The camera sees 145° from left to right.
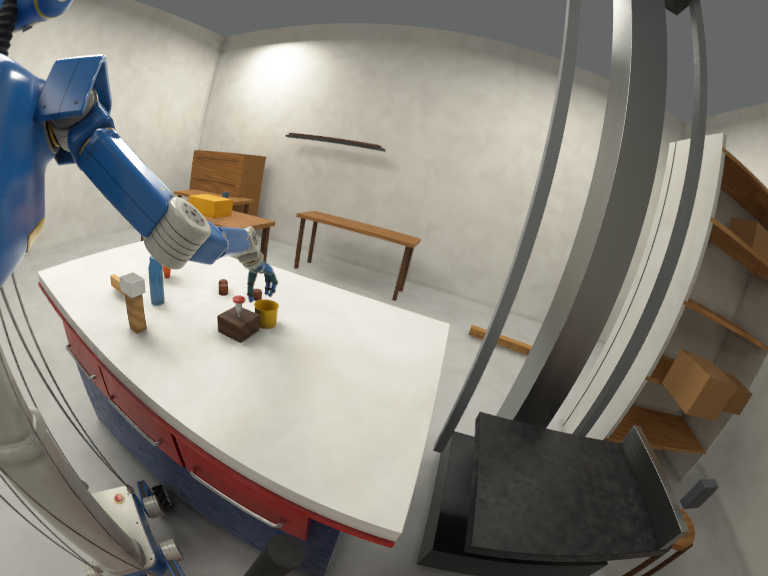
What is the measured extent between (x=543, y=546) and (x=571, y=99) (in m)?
4.858

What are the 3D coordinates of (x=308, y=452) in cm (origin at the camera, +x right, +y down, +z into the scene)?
(-15.8, 34.5, 55.9)

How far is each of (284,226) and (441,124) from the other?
9.981 feet

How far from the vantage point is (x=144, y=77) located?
10.008 feet

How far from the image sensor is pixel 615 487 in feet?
2.508

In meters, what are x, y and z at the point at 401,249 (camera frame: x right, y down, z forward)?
(0.263, -0.579, 4.536)

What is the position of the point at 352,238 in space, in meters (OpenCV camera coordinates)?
(-0.493, -0.775, 4.694)

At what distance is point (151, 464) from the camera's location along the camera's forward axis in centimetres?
92.9

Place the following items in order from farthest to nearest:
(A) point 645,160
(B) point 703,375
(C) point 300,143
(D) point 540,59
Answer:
(C) point 300,143
(D) point 540,59
(B) point 703,375
(A) point 645,160

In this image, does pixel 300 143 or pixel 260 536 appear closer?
pixel 260 536

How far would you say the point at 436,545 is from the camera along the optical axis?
916 mm

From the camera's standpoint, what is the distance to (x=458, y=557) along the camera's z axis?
881 millimetres

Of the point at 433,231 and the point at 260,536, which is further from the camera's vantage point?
the point at 433,231

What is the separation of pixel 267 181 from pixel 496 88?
13.072 ft

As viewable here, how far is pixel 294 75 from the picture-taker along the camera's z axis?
4104 mm

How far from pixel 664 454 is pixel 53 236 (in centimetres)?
805.7

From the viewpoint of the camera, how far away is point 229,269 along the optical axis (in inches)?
51.97

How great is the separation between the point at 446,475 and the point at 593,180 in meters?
1.513

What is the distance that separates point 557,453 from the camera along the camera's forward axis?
95.3 centimetres

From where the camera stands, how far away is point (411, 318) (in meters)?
1.290

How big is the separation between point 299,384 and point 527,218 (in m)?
0.935

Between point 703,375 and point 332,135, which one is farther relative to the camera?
point 332,135

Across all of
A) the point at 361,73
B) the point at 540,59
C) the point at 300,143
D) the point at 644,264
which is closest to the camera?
the point at 644,264
